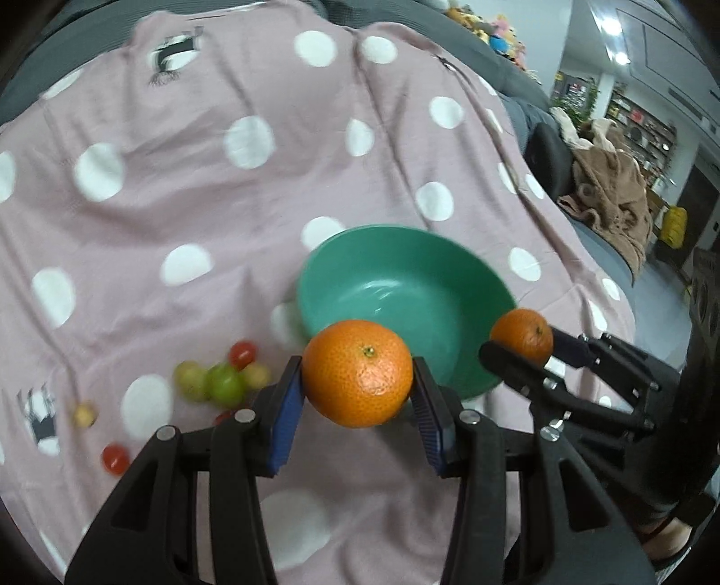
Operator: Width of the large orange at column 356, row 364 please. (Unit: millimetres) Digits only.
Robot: 42
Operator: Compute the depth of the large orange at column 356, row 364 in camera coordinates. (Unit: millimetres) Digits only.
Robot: 95
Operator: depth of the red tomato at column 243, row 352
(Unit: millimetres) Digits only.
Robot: 234
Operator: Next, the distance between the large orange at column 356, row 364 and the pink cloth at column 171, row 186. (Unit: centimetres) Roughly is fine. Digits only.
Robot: 31
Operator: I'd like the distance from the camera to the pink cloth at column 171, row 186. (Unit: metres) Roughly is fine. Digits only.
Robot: 0.25
